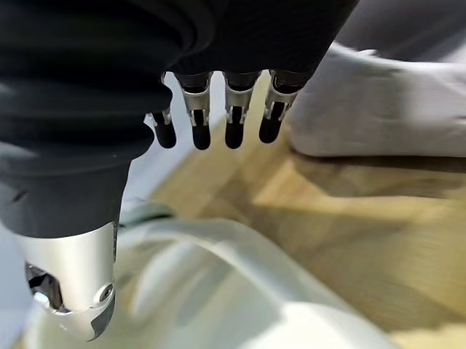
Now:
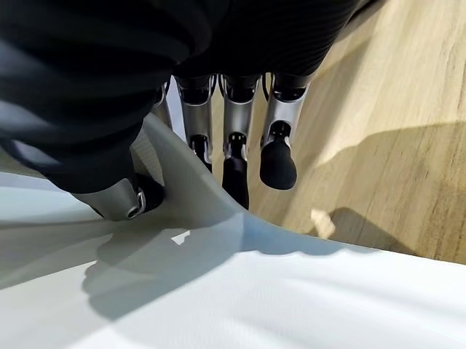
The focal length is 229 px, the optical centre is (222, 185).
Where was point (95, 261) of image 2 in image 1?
out of view
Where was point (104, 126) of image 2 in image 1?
on the gripper
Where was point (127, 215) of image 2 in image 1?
on the gripper
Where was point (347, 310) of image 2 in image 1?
out of view
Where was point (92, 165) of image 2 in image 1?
on the gripper
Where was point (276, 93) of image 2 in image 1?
on the gripper
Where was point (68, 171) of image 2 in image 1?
on the gripper
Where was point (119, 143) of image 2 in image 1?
on the gripper
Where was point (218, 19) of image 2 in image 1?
on the gripper
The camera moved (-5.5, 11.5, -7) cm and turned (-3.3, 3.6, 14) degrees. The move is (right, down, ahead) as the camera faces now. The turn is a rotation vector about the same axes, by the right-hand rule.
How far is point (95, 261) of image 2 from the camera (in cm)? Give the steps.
Match in image 1: out of view, so can't triangulate
Estimated depth ~ 11.6 cm
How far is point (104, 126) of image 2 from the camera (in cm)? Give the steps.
Match in image 1: it moves with the camera, so can't triangulate
Estimated depth ~ 5.8 cm
